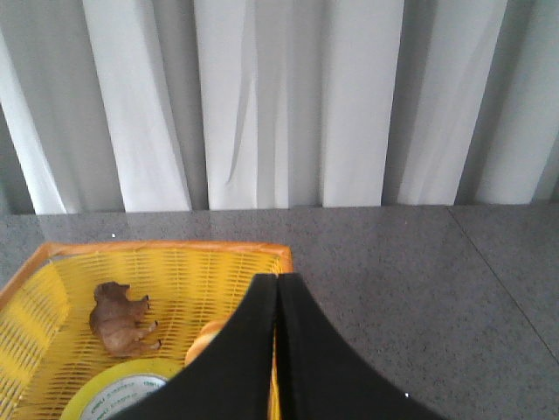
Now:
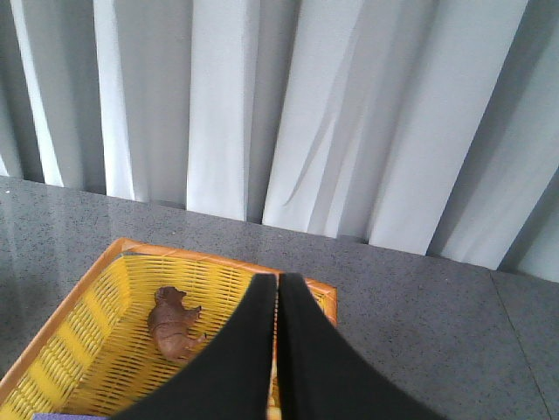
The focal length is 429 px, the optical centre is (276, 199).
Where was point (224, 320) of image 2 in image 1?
[179, 306]
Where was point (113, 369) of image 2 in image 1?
[56, 379]
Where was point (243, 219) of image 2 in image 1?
[188, 208]
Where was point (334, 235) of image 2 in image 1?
[286, 205]
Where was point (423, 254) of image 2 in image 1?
[378, 205]
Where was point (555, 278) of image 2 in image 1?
[512, 200]
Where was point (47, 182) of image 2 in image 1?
out of view
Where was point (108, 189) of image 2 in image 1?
[36, 207]
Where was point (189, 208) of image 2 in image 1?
[128, 210]
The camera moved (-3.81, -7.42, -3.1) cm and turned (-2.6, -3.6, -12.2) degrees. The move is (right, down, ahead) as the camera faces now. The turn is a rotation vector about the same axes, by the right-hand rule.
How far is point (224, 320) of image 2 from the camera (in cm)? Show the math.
Same point in image 1: (179, 306)
Lens distortion: small
With the camera's turn undone = (179, 306) rotated by (2.6, 3.6, 12.2) degrees = (190, 265)
Parallax in y = 265 - 320 = -55 px
Pixels from centre = 265 - 199 = 66 px
Depth = (focal length * move down - pixels from centre * move ahead) / parallax = (429 * (-7.42) - 66 * (-3.1)) / (-55) = (-3183.18 - (-204.6)) / (-55) = -2978.58 / (-55) = 54.2 cm
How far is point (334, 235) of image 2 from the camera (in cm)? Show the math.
Same point in image 1: (286, 205)
Lens distortion: small
With the camera's turn undone = (286, 205) rotated by (2.6, 3.6, 12.2) degrees = (313, 191)
Parallax in y = 191 - 235 = -44 px
Pixels from centre = 191 - 199 = -8 px
Depth = (focal length * move down - pixels from centre * move ahead) / parallax = (429 * (-7.42) - (-8) * (-3.1)) / (-44) = (-3183.18 - 24.8) / (-44) = -3207.98 / (-44) = 72.9 cm
